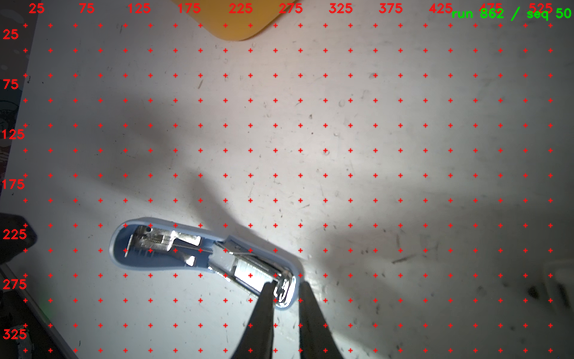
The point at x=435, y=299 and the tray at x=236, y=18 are 18.2 cm apart.
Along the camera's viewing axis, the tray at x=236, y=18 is 12.7 cm out.
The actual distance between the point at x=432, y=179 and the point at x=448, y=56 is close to 5.8 cm.
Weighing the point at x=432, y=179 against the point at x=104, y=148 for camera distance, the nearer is the point at x=432, y=179.
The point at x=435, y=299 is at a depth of 9.5 cm.
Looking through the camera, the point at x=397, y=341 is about 10.0 cm away.
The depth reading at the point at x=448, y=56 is 10.1 cm.
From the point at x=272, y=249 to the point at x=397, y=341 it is 7.9 cm.
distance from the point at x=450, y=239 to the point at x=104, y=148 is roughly 31.2 cm
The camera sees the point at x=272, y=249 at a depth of 13.2 cm.
